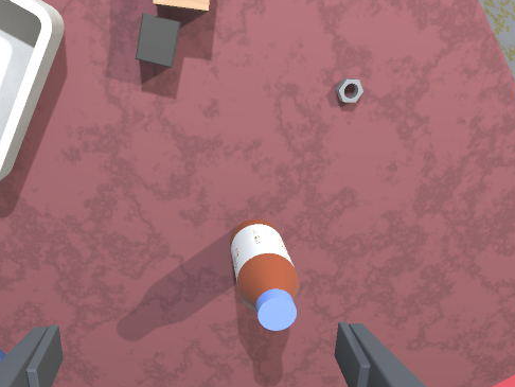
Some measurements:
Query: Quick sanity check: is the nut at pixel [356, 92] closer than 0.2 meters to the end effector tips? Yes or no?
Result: no
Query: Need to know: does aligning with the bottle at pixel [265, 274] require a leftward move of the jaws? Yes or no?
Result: no
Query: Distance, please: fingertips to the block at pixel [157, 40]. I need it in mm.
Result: 315 millimeters
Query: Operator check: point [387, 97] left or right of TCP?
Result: right
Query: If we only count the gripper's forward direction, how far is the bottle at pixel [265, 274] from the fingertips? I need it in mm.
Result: 234 millimeters
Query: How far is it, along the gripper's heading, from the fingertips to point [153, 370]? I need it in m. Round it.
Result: 0.35 meters
